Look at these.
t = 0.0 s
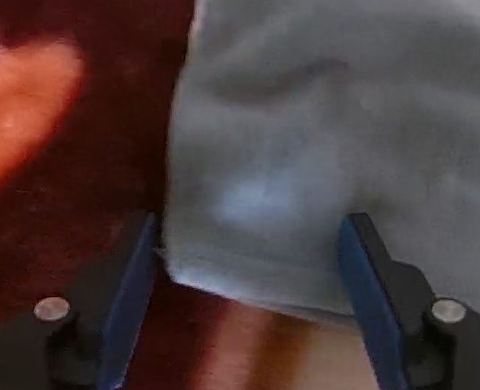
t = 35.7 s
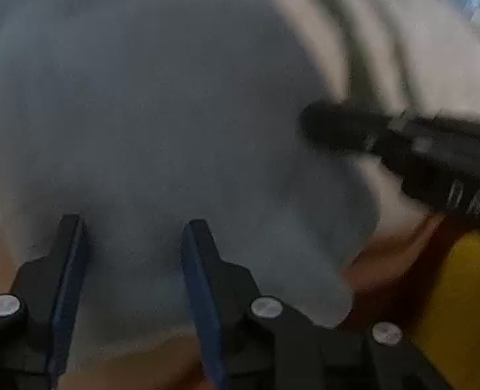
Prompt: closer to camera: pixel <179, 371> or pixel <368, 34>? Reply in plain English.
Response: Pretty sure it's pixel <179, 371>.

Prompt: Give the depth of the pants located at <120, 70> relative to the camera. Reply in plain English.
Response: It's about 13.9 cm away.

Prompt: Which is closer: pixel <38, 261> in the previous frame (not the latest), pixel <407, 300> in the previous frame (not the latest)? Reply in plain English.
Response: The closer one is pixel <407, 300> in the previous frame (not the latest).

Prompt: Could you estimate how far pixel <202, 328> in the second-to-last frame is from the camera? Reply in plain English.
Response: I'd estimate 12.3 cm.

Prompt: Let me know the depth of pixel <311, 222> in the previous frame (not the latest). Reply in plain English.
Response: The camera is 12.2 cm from pixel <311, 222> in the previous frame (not the latest).

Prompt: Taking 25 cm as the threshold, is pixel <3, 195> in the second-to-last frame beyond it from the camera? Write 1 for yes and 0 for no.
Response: 0

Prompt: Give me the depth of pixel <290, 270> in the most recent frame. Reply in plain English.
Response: Pixel <290, 270> in the most recent frame sits about 14.9 cm away.

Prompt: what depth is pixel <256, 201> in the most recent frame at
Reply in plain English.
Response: 15.1 cm or so.

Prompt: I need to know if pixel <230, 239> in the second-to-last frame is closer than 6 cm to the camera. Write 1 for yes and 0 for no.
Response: 0

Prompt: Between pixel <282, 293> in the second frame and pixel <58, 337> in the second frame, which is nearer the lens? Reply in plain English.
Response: Pretty sure it's pixel <58, 337> in the second frame.

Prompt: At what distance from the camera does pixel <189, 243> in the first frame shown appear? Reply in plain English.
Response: It's roughly 12.0 cm from the lens.

